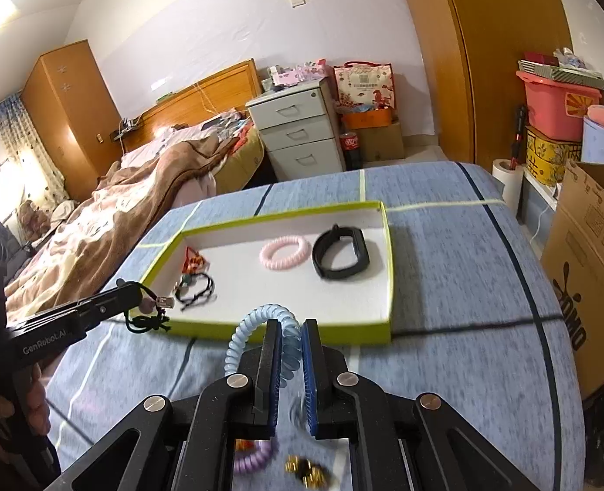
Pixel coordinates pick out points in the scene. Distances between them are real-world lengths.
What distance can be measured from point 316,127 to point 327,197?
1.048 meters

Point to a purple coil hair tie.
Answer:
(254, 458)

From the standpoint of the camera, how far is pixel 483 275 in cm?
19.5

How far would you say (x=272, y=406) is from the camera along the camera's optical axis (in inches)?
2.51

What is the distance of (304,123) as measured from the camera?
125.5 centimetres

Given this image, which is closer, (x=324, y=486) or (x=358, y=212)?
(x=324, y=486)

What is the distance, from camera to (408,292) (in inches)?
8.30

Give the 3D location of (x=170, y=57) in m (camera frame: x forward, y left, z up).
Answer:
(1.493, 0.968, 1.454)

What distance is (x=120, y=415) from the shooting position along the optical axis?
17.7 centimetres

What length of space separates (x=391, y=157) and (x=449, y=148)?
0.377m

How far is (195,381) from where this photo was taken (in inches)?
7.74

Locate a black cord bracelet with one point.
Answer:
(147, 319)

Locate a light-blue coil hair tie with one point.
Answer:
(246, 329)

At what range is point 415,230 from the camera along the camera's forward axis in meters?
0.266

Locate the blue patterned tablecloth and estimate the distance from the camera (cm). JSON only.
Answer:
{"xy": [456, 281], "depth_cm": 20.2}

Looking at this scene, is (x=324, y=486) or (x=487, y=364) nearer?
(x=324, y=486)

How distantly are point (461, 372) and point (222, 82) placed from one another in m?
1.907

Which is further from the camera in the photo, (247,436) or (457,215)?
(457,215)

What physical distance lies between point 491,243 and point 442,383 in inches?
5.97

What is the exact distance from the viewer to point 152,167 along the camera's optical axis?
1.262 meters

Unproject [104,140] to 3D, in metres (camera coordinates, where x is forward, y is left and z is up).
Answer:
(1.753, 1.711, 0.957)
